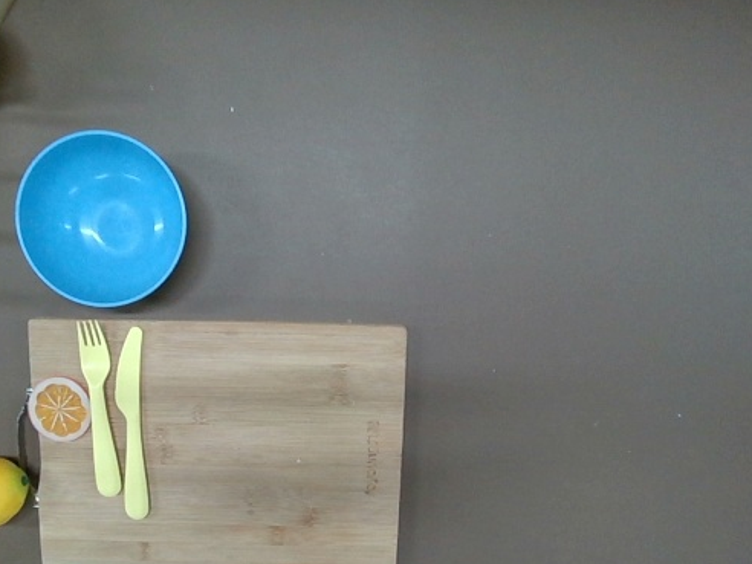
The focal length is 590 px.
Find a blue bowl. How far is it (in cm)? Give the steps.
Location: (98, 200)
Edge pixels: (100, 130), (100, 306)
Size in pixels = 306 - 130 = 176 px
Actual size ≈ 13.6 cm
Distance from the camera = focal length · actual size / size in pixels = 590 · 13.6 / 176 = 45.6 cm
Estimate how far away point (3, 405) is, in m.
0.538
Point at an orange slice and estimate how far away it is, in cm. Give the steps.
Location: (58, 407)
Edge pixels: (58, 378), (58, 440)
Size in pixels = 440 - 378 = 62 px
Actual size ≈ 5.6 cm
Distance from the camera = focal length · actual size / size in pixels = 590 · 5.6 / 62 = 53.3 cm
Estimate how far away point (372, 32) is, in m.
0.488
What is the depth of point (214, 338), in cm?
51.3
